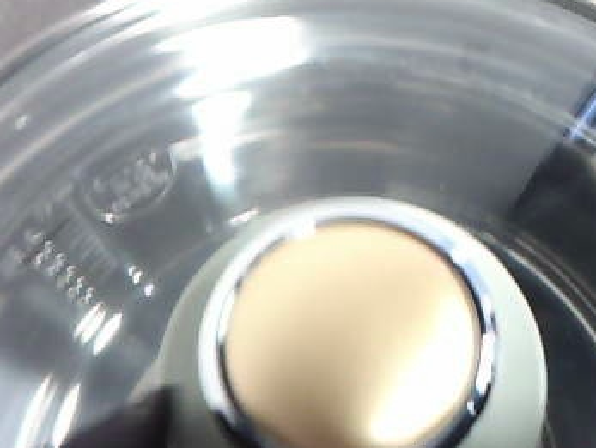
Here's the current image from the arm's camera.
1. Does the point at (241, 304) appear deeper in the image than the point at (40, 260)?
nope
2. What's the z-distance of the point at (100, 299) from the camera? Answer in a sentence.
The picture puts the point at (100, 299) at a depth of 216 millimetres.
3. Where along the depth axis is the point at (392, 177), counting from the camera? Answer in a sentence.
In this image, the depth of the point at (392, 177) is roughly 221 millimetres.
